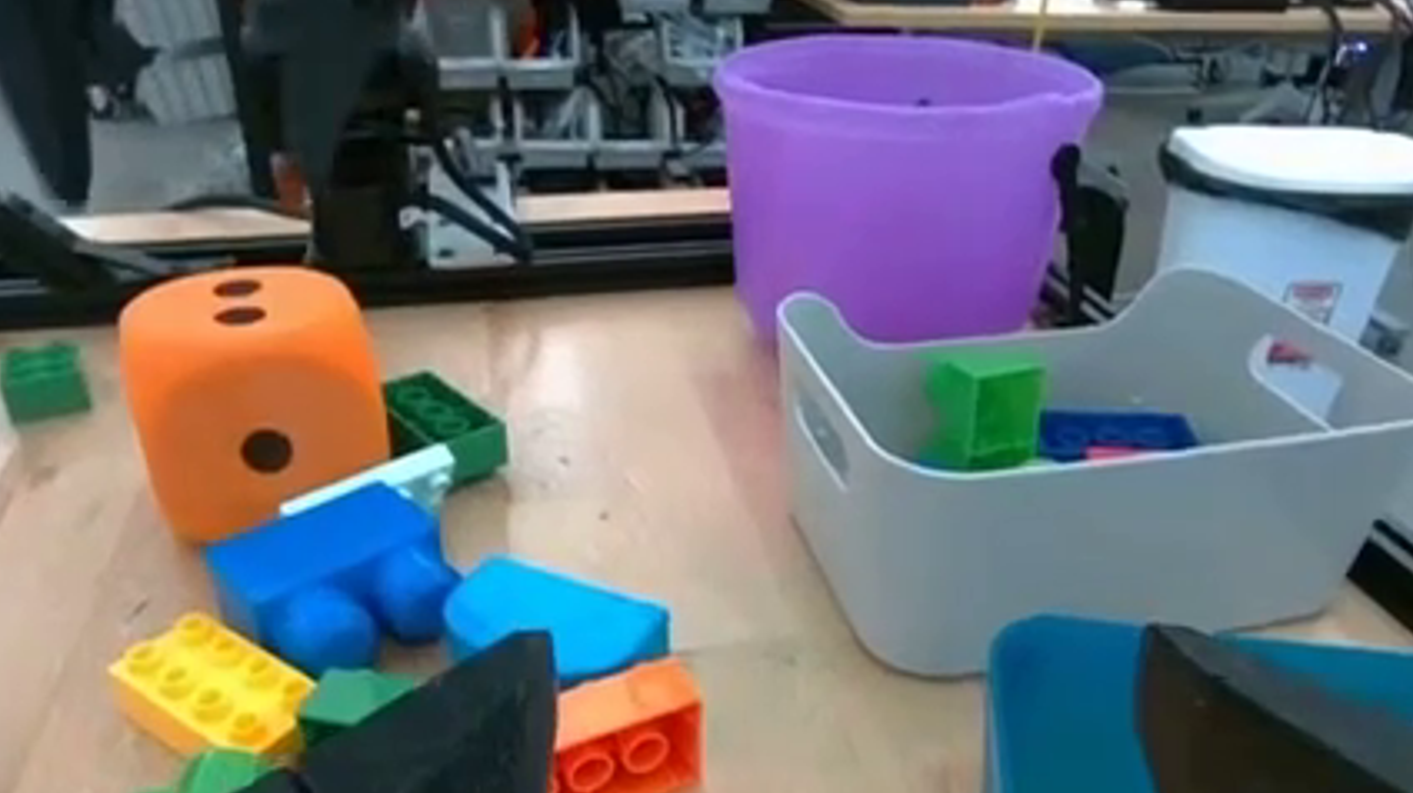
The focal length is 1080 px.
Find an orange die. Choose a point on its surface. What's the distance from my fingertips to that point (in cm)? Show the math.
Where the fingertips would meet: pixel (843, 670), depth ≈ 10.9 cm
Orange die: pixel (248, 351), depth ≈ 35.9 cm
Forward = object depth - fingertip depth = 35.9 - 10.9 = 25.0 cm
Right of the fingertips ≈ -17.4 cm
Down from the fingertips ≈ -6.3 cm
Total distance = sqrt(forward^2 + right^2 + down^2) = sqrt(25.0^2 + (-17.4)^2 + (-6.3)^2) = 31.1 cm
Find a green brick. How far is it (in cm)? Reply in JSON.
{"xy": [41, 368], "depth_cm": 46.9}
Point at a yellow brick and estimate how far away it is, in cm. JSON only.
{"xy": [211, 694], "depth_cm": 30.0}
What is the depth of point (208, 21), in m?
2.363
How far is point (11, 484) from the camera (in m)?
0.426
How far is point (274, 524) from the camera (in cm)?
35.0
